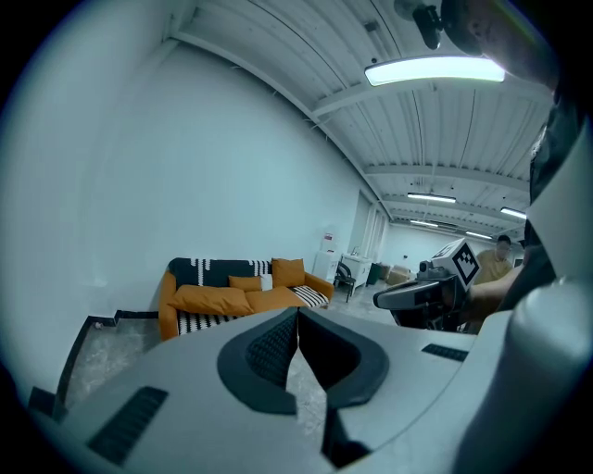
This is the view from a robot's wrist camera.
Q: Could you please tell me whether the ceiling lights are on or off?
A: The ceiling lights are on.
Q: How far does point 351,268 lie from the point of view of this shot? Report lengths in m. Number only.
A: 2.91
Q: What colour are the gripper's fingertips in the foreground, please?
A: The gripper's fingertips are black.
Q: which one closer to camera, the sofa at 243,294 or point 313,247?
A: sofa at 243,294
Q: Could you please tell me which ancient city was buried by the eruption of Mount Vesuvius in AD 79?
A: Pompeii
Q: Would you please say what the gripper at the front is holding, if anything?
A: The gripper at the front isn't holding anything.
